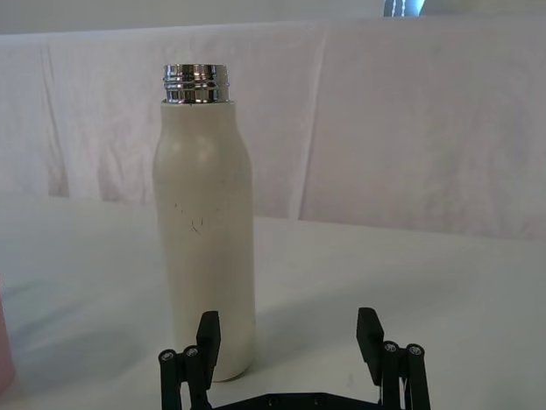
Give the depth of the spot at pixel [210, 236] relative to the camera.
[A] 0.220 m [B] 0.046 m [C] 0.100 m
[A] 0.220 m
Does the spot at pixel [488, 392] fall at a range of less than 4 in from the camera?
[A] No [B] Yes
[A] No
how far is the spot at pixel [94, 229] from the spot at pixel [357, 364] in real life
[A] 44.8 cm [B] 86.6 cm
[A] 44.8 cm
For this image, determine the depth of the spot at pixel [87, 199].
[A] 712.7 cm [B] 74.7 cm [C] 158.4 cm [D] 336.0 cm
[B] 74.7 cm
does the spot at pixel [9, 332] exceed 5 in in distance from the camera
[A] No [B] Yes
[B] Yes
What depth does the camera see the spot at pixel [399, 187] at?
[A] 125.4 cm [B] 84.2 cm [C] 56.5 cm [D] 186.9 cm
[C] 56.5 cm
